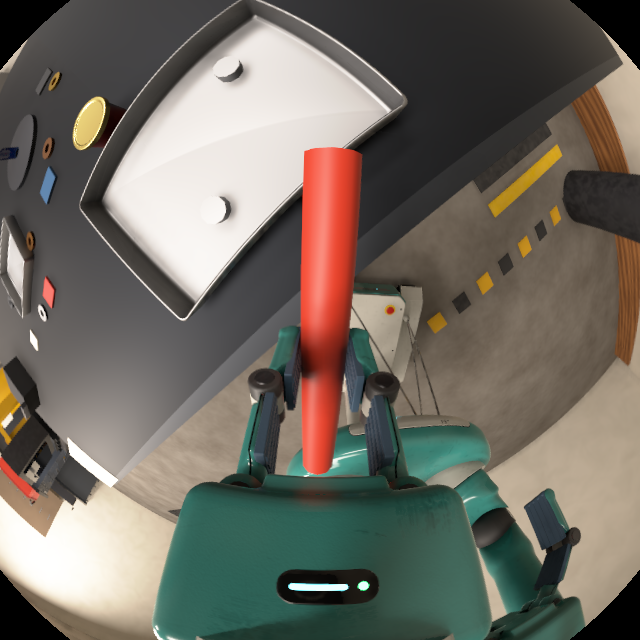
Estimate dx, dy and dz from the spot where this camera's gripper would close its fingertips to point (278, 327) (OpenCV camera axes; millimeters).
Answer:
(-55, -12, 174)

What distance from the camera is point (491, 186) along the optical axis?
895 mm

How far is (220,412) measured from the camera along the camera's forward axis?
160.4 cm

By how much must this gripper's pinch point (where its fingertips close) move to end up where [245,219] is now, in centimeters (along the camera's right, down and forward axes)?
(-8.4, -13.2, 11.1)

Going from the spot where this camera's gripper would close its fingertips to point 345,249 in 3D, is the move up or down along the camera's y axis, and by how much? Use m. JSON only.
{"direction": "up", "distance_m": 0.051}

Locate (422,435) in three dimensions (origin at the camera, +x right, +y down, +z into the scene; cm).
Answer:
(19.4, 21.8, 39.9)

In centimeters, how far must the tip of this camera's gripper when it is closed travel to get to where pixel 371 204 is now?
18.8

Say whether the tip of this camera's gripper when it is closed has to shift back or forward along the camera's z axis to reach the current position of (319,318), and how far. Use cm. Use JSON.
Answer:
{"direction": "back", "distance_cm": 2.2}

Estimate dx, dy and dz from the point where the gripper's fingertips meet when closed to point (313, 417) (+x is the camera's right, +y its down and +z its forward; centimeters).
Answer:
(-0.6, 3.9, 0.9)

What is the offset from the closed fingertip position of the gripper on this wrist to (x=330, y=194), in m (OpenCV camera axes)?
(0.002, -0.071, -0.047)

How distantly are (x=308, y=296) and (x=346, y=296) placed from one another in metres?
0.017

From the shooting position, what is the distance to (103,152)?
160 mm

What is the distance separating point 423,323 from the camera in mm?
1246

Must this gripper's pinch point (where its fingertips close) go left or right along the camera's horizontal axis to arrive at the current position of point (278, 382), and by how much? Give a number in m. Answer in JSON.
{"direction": "left", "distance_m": 0.019}

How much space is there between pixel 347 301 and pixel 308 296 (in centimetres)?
1.8

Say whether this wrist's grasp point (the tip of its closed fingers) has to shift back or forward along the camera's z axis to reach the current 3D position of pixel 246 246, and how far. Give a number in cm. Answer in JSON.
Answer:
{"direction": "forward", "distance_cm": 8.8}

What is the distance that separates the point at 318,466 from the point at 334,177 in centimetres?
19.2

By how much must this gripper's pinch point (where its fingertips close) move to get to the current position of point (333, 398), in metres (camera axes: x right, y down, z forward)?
(0.006, 0.024, 0.003)

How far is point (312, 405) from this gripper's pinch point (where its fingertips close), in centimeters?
3.0

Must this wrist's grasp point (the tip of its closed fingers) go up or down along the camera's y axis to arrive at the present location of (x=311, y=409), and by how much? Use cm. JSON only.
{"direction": "down", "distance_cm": 3.2}
